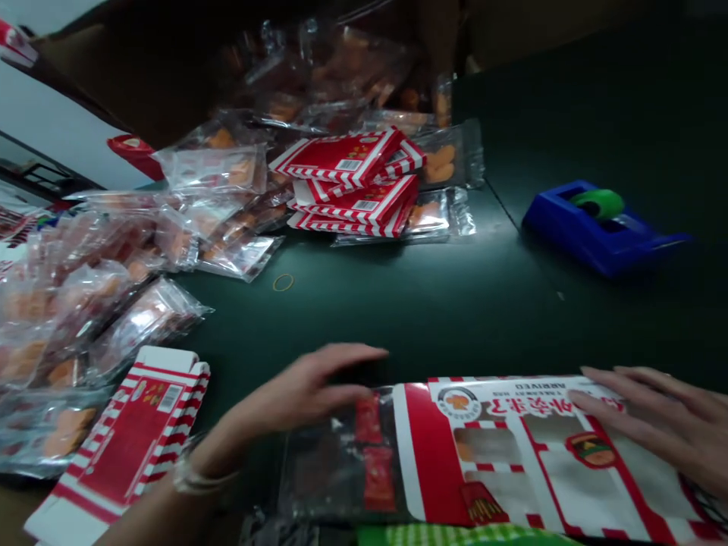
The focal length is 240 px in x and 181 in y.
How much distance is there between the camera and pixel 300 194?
1.473 ft

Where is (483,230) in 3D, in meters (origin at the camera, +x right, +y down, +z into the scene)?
(0.187, -0.090, 0.388)

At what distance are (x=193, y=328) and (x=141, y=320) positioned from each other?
0.117 meters

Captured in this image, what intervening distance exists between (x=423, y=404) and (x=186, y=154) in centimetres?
72.9

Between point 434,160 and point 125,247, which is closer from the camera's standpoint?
point 434,160

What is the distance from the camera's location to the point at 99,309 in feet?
1.462

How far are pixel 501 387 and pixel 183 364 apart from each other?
43.6 cm

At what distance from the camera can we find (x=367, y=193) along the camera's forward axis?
15.85 inches

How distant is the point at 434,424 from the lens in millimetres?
232

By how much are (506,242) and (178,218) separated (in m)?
0.677

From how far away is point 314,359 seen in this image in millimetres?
243

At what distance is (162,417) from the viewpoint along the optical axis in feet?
1.054

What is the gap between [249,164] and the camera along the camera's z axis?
466 mm

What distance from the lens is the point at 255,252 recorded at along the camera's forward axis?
0.483 metres

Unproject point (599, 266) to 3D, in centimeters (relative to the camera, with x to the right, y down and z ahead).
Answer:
(28.0, -1.0, 30.4)

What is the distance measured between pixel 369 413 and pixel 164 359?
1.163 feet

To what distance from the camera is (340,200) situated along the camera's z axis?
0.423 m

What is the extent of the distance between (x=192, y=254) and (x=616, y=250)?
27.00 inches

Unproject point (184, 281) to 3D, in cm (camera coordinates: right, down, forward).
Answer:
(-41.7, 2.7, 52.8)
